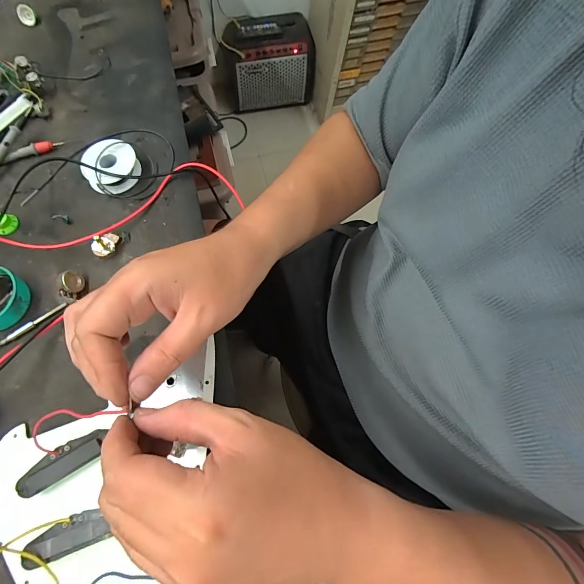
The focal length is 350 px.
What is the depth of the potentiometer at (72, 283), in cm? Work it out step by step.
Edge pixels: (72, 270), (73, 299)
Actual size ~ 2.9 cm
Apparent size = sqrt((73 - 72)**2 + (299 - 270)**2) = 29 px
Distance from the camera = focal length * actual size / apparent size = 350 * 2.9 / 29 = 35.0 cm
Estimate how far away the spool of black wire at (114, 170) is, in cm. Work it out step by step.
Edge pixels: (80, 168), (141, 168)
Actual size ~ 7.1 cm
Apparent size = 141 - 80 = 61 px
Distance from the camera = focal length * actual size / apparent size = 350 * 7.1 / 61 = 40.7 cm
